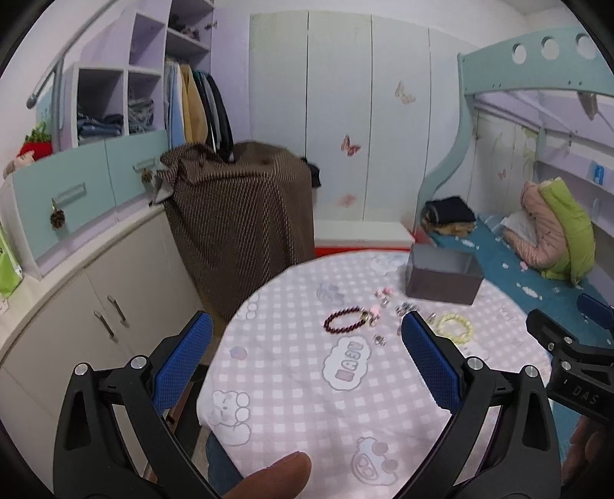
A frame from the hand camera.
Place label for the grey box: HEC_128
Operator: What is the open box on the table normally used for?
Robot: It is normally used for holding or storing small items.
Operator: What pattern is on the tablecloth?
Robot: Pale checks with cartoon animals
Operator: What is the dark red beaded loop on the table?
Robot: It is a beaded bracelet.
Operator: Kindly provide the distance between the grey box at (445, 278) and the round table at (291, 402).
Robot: 12.4 in
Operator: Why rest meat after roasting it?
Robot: Resting lets the juices settle so the meat stays moist when it is cut.
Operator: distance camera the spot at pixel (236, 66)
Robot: 42.4 in
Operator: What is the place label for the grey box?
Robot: The place label for the grey box is HEC_128.
